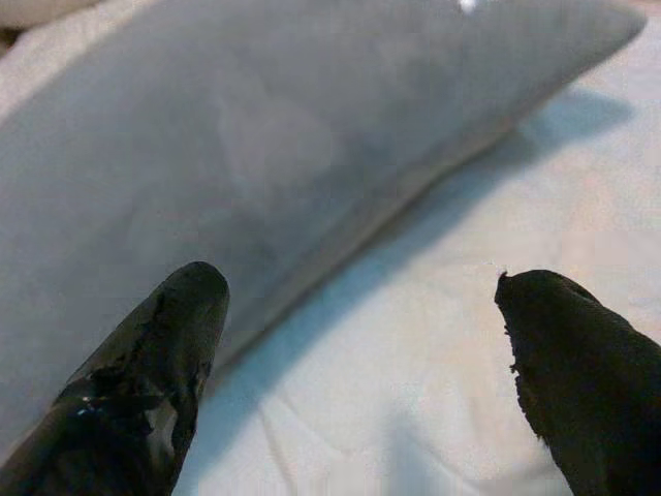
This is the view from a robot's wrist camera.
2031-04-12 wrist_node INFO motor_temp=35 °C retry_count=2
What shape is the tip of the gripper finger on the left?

Rounded

I'm wondering how far the pillow at (309, 135) is from the spot at pixel (576, 453). Answer in mm.

149 millimeters

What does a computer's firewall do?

It monitors network traffic and blocks connections that aren't allowed.

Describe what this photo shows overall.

A large grey cushion or pillow rests on a pale, slightly wrinkled cloth and casts a bluish shadow. Two dark gripper fingers reach in from the bottom corners. The picture is somewhat blurry.

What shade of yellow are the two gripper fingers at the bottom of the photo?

They're black, not yellow.

If you measured from the camera, would the spot at pixel (576, 453) or the pillow at (309, 135) be closer?

the spot at pixel (576, 453)

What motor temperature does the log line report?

35 °C

I'd like the distance from the camera to the spot at pixel (210, 39). Answer in mm.

198 millimeters

